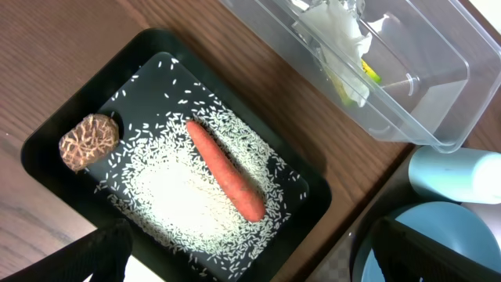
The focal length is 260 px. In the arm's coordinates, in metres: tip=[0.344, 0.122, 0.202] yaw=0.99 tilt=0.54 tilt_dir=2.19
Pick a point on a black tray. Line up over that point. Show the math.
Black tray: pixel (72, 186)
Spot straight below the gripper: (214, 178)
Gap right in the picture ≈ -0.146 m
Gap up in the picture ≈ -0.009 m
Picture right, in the arm's axes = (cos(yaw), sin(yaw)) = (cos(0.99), sin(0.99)) = (0.549, 0.836)
Picture up, in the arm's axes = (-sin(yaw), cos(yaw)) = (-0.836, 0.549)
Move = gap right * picture right + gap up * picture up = -0.146 * (0.549, 0.836) + (-0.009) * (-0.836, 0.549) = (-0.073, -0.127) m
Target = tip + move = (0.344, 0.122) + (-0.073, -0.127) = (0.271, -0.005) m
Distance to move = sqrt((-0.073)^2 + (-0.127)^2) = 0.146 m
Lined up before the move (within 0.02 m)? 0.146 >= 0.02, so no
